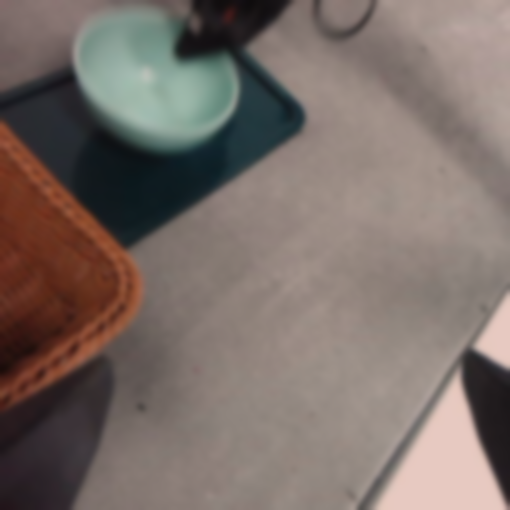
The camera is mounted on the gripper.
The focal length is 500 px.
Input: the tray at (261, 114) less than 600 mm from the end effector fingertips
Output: Yes.
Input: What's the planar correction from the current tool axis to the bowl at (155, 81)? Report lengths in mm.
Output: Left: 116 mm; up: 53 mm.
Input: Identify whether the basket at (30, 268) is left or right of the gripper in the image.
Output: Left.
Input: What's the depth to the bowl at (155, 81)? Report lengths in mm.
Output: ~430 mm.
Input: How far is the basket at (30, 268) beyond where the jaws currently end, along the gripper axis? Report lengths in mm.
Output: ~209 mm.
